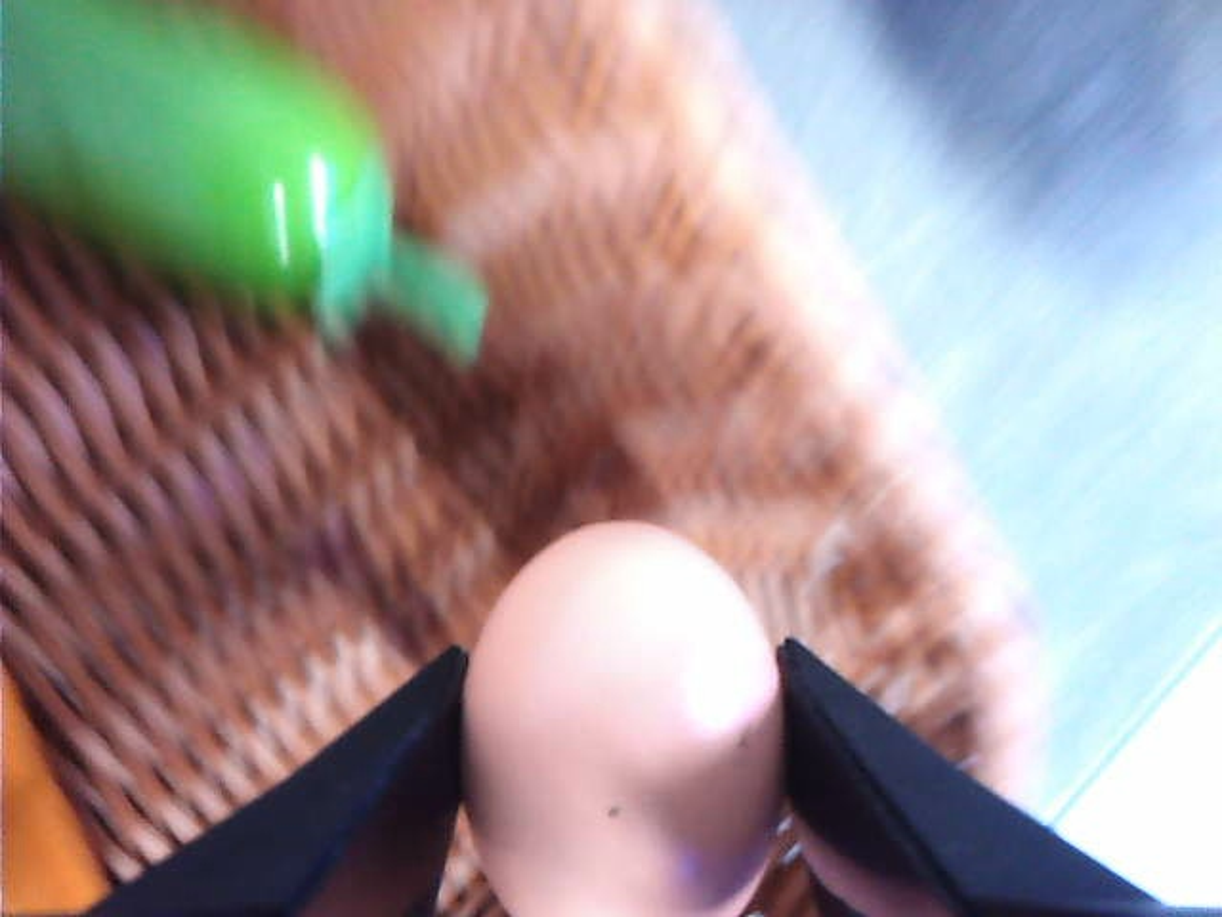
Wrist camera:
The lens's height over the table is 175 millimeters.
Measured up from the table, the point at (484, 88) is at 50 millimeters.
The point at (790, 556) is 47 millimeters above the table.
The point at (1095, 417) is 0 millimeters above the table.
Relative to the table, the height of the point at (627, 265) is 53 millimeters.
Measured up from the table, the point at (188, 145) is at 49 millimeters.
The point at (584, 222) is 51 millimeters above the table.
